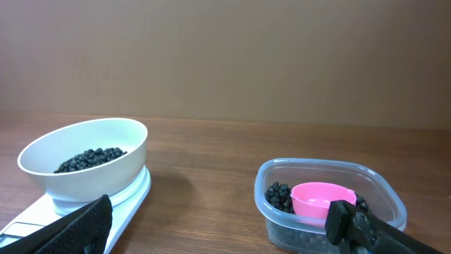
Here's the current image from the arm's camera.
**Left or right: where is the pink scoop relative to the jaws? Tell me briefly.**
Looks like right.

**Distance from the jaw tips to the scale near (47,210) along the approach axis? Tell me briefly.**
16.6 cm more.

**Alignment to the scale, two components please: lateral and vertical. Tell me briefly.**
You'd go 24.7 cm left and 16.7 cm down.

